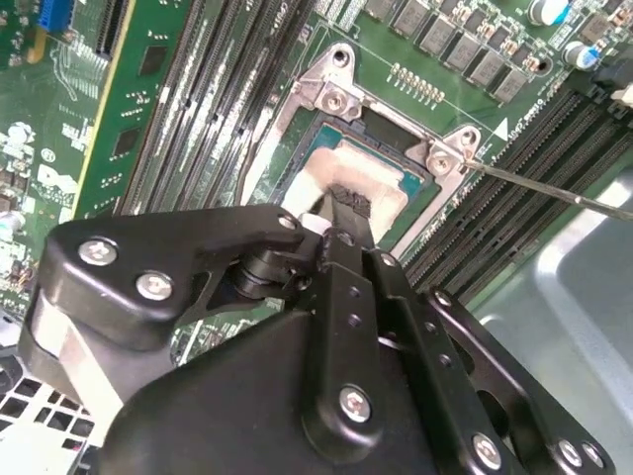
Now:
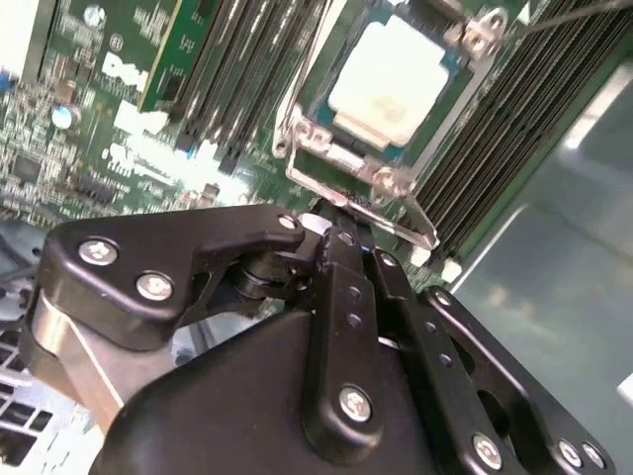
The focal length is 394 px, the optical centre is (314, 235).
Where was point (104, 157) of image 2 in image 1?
hidden
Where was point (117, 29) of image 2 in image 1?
[46, 143]
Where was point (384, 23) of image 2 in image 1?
[333, 147]
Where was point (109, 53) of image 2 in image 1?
[42, 165]
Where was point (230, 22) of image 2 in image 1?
[165, 138]
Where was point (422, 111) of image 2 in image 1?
[379, 230]
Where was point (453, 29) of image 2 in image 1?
[416, 147]
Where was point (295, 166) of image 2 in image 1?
hidden
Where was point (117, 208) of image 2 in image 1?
hidden
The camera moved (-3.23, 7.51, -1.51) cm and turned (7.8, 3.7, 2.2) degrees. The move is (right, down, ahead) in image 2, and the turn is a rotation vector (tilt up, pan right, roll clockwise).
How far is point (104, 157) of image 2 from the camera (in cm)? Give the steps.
Same point in image 1: hidden, so can't triangulate
Depth by eye ≈ 18.5 cm
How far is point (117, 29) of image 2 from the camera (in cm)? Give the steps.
Same point in image 1: (46, 143)
Lens distortion: small
Corrected for the turn = (46, 143) rotated by (-7.8, -3.7, -2.2) degrees = (11, 206)
Parallax in y = 206 - 29 = 177 px
Pixels from centre = 206 - 235 = -29 px
Depth = (focal length · move down - pixels from centre · move ahead) / parallax = (394 · 7.51 - (-29) · (-1.51)) / 177 = (2958.94 - 43.79) / 177 = 2915.15 / 177 = 16.5 cm
